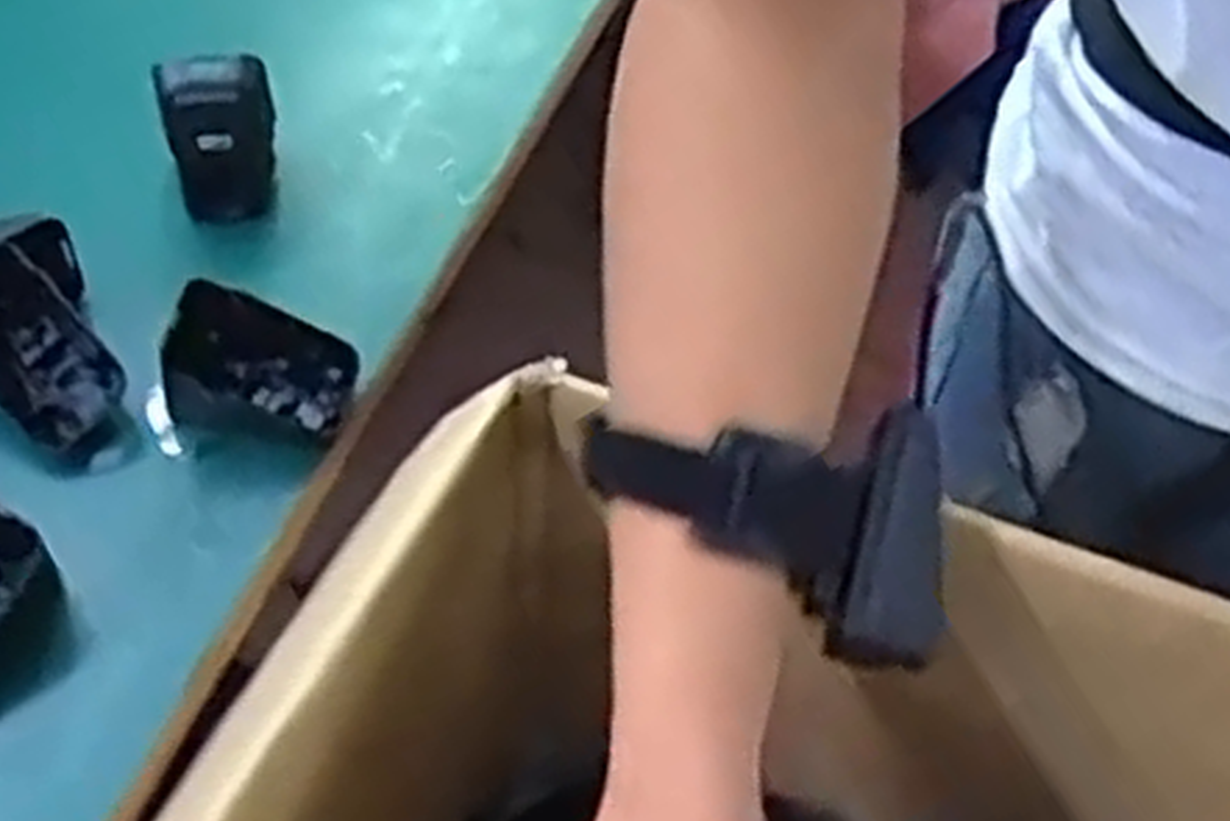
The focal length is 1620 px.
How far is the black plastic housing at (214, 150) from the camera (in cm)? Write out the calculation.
Edges: (214, 54), (214, 225)
True size ≈ 6.6 cm
Apparent size = 225 − 54 = 171 px
Depth = focal length × true size / apparent size = 1620 × 6.6 / 171 = 62.5 cm
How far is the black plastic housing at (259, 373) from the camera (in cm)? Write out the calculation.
Edges: (161, 341), (353, 403)
True size ≈ 7.3 cm
Apparent size = √((353 − 161)² + (403 − 341)²) = 202 px
Depth = focal length × true size / apparent size = 1620 × 7.3 / 202 = 58.5 cm
